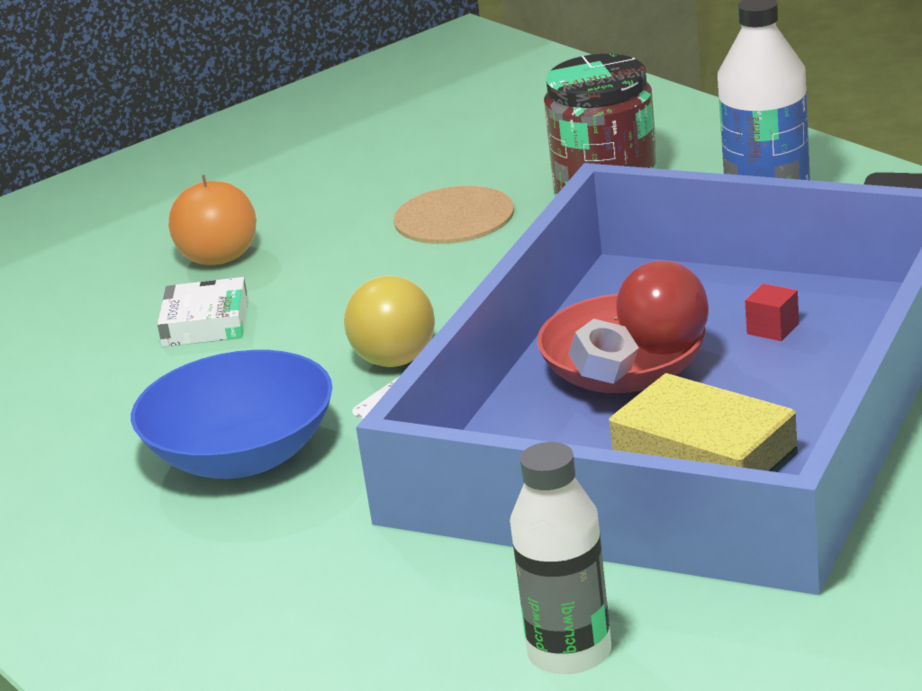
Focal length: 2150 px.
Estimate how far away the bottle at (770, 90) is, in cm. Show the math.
Physical span ≈ 6.6 cm
Edges: (719, 93), (805, 89)
Span in the image = sqrt((805 - 719)^2 + (93 - 89)^2) = 86 px
Depth = focal length * physical span / span in the image = 2150 * 6.6 / 86 = 165.0 cm
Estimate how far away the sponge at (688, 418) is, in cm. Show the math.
Physical span ≈ 11.6 cm
Edges: (620, 409), (796, 433)
Span in the image = sqrt((796 - 620)^2 + (433 - 409)^2) = 178 px
Depth = focal length * physical span / span in the image = 2150 * 11.6 / 178 = 140.1 cm
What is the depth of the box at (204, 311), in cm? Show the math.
Physical span ≈ 6.8 cm
Edges: (158, 317), (246, 307)
Span in the image = sqrt((246 - 158)^2 + (317 - 307)^2) = 89 px
Depth = focal length * physical span / span in the image = 2150 * 6.8 / 89 = 164.3 cm
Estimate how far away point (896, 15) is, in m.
3.881
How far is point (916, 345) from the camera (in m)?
1.448
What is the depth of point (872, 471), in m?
1.370
